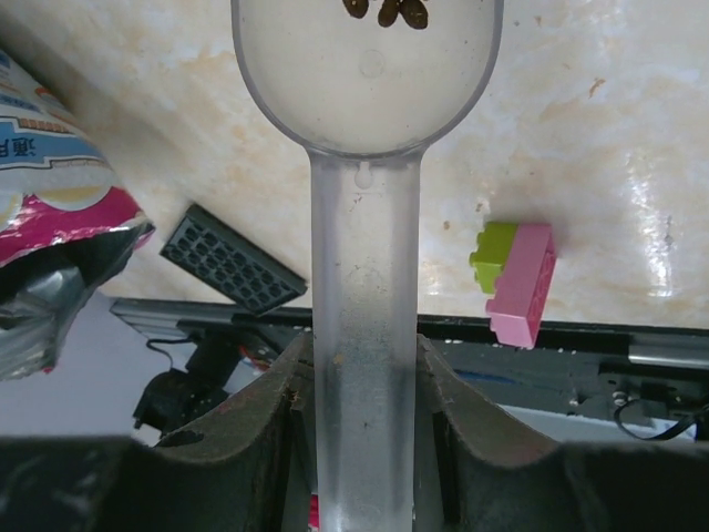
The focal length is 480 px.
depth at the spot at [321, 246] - 10.5 centimetres
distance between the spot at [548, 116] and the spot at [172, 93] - 23.5 centimetres
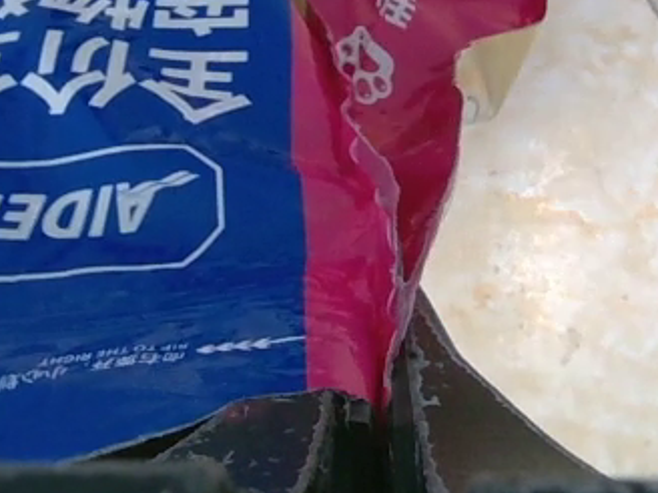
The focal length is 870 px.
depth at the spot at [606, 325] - 40.5 centimetres
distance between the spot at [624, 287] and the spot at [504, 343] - 6.6 centimetres
